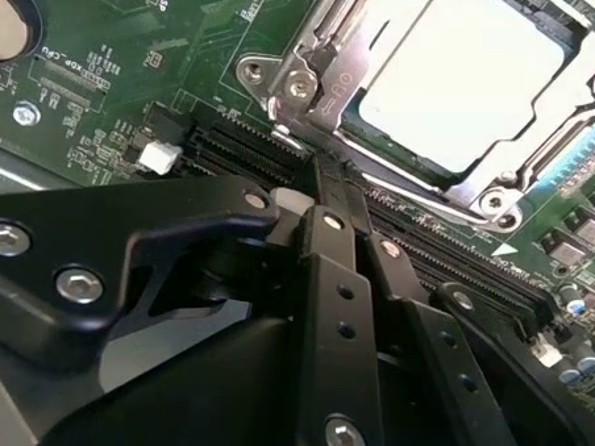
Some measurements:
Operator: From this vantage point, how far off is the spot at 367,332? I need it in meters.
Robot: Somewhere near 0.085 m.
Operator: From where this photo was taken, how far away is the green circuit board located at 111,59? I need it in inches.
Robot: About 5.7 in from the camera.
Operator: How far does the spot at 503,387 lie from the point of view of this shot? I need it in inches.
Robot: The camera is 4.0 in from the spot at 503,387.
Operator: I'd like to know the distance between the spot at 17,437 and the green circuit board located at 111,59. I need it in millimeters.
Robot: My estimate is 110 mm.
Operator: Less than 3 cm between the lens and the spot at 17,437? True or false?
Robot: false
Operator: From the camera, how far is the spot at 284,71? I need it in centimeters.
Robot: I'd say 14.0 cm.
